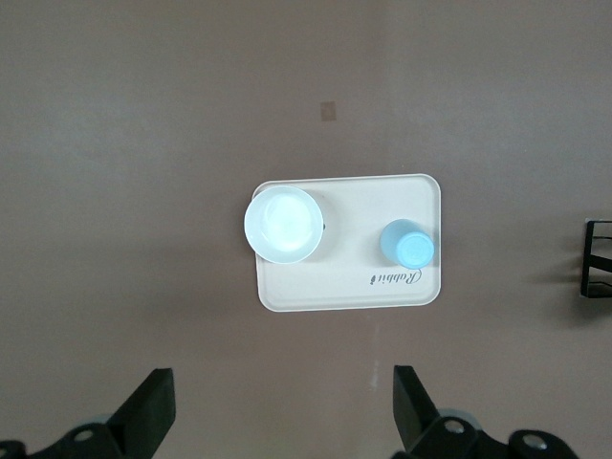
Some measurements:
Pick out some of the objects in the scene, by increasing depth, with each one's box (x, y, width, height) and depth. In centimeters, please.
light blue cup: [380, 219, 55, 51]; 52.9 cm
white bowl: [245, 186, 78, 78]; 59.2 cm
black metal rack: [580, 220, 32, 78]; 61.6 cm
white rectangular tray: [253, 174, 188, 138]; 62.2 cm

